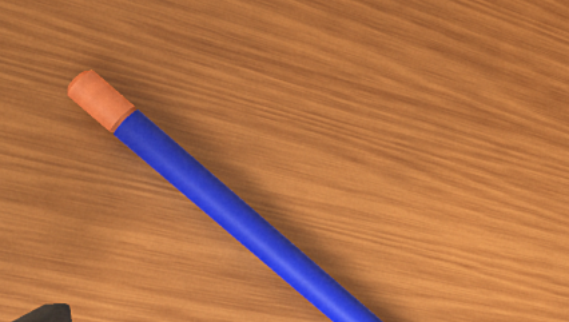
In camera coordinates, the pen near column 275, row 250 has a depth of 0.157 m.
The range from the camera to the surface at column 287, row 193 is 0.169 m.
The 3D distance between the surface at column 287, row 193 and the pen near column 275, row 250 comes to 0.018 m.
From the camera's viewpoint, the closer of the surface at column 544, row 120 and the surface at column 40, row 38 is the surface at column 40, row 38.
